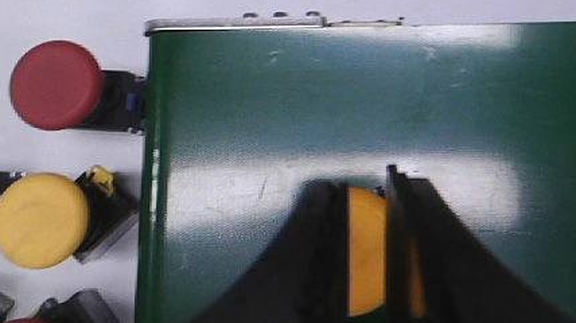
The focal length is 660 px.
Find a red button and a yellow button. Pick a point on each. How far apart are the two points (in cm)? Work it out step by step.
Red button: pixel (58, 80), depth ≈ 27.5 cm
Yellow button: pixel (39, 225), depth ≈ 26.6 cm
Difference in the image plane ≈ 5.8 cm
Depth difference = 27.5 - 26.6 = 0.9 cm
Total distance = √(difference in the image plane² + depth difference²) = √(5.8² + 0.9²) = 5.9 cm
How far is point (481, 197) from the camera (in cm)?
27.5
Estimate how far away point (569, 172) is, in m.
0.277
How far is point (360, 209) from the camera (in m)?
0.269
